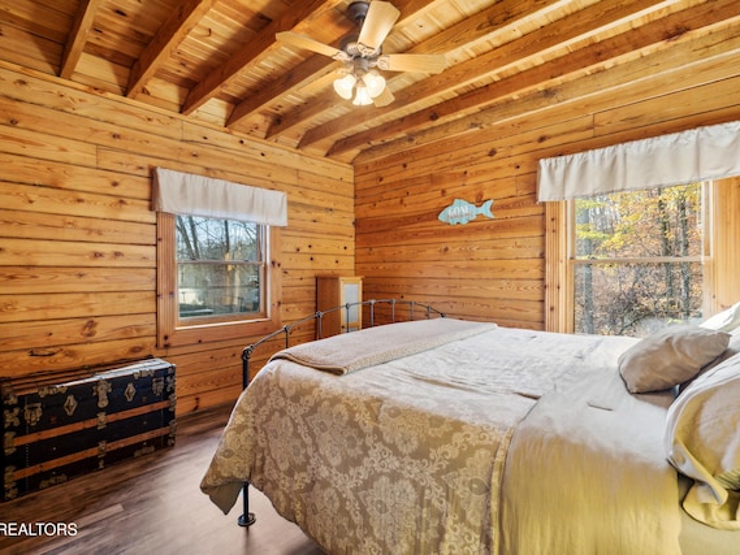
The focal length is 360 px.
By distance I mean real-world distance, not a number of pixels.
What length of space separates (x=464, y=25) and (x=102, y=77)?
2.66 meters

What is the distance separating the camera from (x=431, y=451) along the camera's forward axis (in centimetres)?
109

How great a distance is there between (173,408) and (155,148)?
6.92 ft

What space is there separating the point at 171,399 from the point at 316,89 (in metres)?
2.75

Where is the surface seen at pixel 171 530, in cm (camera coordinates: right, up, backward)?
(-97, -123, -179)

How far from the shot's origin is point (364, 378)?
1.50 m

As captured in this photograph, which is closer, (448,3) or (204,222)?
(448,3)

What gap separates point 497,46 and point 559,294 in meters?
2.00

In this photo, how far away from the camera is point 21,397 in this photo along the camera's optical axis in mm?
2121

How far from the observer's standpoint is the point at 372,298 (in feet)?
15.0

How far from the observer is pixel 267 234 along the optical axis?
3.85 meters

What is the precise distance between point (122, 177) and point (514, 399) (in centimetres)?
320

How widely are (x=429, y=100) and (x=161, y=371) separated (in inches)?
122

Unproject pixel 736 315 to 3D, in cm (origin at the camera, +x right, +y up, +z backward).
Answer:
(169, -17, -164)

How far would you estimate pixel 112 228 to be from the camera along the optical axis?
2.86 metres

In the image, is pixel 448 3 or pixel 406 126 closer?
pixel 448 3

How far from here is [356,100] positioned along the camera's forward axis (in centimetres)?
233

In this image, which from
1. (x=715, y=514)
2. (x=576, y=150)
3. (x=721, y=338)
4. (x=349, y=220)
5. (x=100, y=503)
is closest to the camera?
(x=715, y=514)

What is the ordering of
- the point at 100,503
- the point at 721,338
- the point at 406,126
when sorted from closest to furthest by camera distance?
the point at 721,338
the point at 100,503
the point at 406,126

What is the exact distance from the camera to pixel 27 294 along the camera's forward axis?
2505mm

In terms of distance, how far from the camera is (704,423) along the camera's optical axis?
2.54 ft

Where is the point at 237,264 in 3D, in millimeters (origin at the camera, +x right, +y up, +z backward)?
(-1324, 131, -3668)

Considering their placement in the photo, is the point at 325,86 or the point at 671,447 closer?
the point at 671,447
